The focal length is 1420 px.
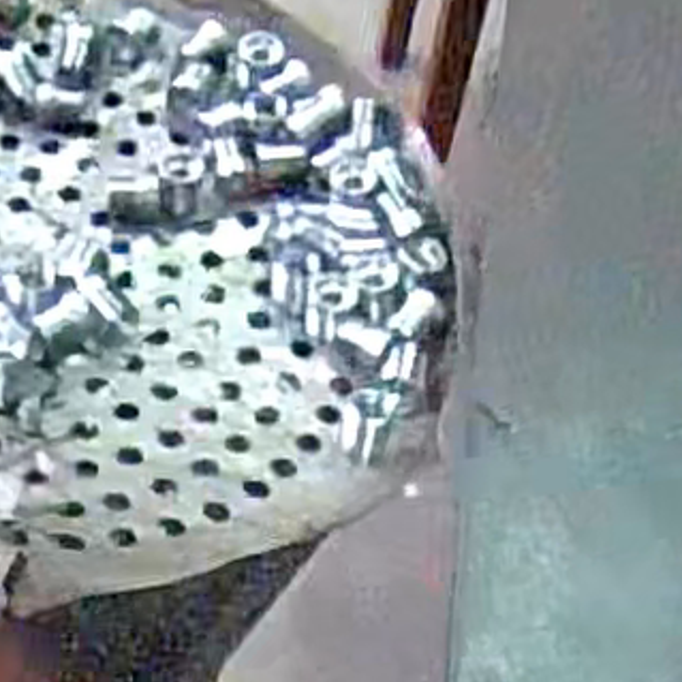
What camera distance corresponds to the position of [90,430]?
0.546m

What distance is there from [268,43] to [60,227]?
141 millimetres

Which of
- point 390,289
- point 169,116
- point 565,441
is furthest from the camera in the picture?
point 169,116

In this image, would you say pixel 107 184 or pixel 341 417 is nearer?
pixel 341 417

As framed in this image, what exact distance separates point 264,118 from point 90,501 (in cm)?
22.1

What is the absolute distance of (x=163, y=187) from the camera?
0.639 m

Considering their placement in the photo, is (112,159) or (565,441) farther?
(112,159)

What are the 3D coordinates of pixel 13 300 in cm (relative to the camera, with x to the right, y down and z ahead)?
(-13.3, -1.7, 56.8)

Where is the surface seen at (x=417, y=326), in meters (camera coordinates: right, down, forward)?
(0.031, -0.006, 0.591)

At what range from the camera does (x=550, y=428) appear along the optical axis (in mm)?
543

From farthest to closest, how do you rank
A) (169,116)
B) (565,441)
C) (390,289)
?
(169,116) → (390,289) → (565,441)

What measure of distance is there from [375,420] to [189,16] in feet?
0.857

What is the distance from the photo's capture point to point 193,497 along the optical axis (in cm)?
52.5

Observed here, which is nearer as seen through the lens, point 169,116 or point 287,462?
point 287,462

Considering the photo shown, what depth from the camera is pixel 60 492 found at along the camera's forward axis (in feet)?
1.693

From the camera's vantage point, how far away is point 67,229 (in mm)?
626

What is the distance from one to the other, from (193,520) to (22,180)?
0.679 ft

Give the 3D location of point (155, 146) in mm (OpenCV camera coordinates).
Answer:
(-86, -90, 653)

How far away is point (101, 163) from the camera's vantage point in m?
0.647

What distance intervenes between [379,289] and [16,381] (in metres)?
0.156

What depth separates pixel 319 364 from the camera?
584 mm

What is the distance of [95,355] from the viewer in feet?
1.875
